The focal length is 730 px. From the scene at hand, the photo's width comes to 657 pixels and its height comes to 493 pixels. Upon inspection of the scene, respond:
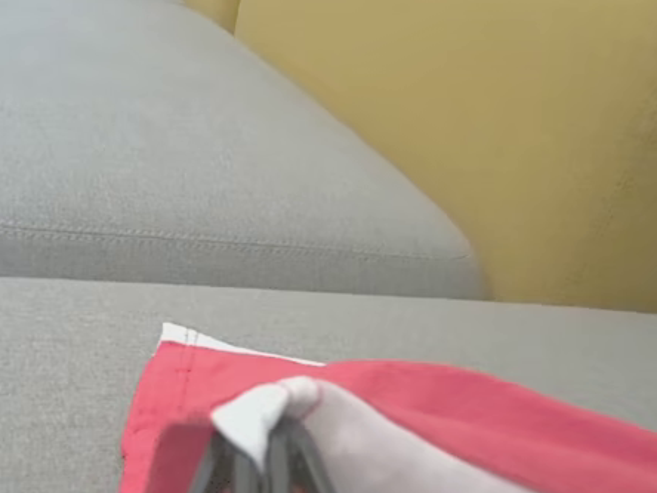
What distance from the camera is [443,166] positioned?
898 mm

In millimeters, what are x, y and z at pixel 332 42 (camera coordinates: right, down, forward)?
(3, -309, 1190)

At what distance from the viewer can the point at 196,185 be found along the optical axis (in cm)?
63.9

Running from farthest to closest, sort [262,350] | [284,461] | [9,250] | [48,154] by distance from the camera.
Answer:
[48,154]
[9,250]
[262,350]
[284,461]

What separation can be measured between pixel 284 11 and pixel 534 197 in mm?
764

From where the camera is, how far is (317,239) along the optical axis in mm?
653

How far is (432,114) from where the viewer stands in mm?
936

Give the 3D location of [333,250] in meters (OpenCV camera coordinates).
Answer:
(0.004, 0.005, 0.656)

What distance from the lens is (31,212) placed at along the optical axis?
21.50 inches

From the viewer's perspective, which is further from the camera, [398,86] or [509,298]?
[398,86]

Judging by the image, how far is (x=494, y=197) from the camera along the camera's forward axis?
0.817 meters

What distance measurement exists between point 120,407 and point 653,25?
595 millimetres

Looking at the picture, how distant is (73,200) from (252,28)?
1.019 meters

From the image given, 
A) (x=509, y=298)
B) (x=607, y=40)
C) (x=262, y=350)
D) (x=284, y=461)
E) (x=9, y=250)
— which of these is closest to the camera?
(x=284, y=461)

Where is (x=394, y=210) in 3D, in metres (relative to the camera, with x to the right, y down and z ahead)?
(0.063, -0.032, 0.735)

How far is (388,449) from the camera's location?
111mm

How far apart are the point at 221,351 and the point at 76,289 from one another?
107 mm

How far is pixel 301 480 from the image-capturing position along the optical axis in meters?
0.091

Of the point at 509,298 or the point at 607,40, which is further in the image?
the point at 509,298

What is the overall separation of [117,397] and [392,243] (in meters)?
0.427

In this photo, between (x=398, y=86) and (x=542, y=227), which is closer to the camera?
(x=542, y=227)

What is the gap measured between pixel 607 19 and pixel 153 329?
1.806 ft

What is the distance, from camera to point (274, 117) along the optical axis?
876mm
